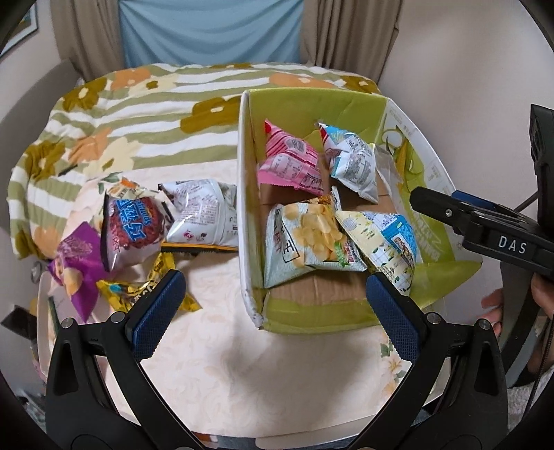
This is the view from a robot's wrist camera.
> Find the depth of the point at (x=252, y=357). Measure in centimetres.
Depth: 22 centimetres.
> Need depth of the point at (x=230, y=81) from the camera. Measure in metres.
The camera is 0.84 metres from the point at (x=230, y=81).
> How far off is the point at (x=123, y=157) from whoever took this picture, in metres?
0.62 metres or so.
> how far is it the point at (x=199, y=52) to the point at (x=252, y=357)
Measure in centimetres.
~149 centimetres
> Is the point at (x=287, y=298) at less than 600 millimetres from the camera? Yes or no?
Yes
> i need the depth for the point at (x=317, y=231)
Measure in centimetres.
Close to 23 centimetres.
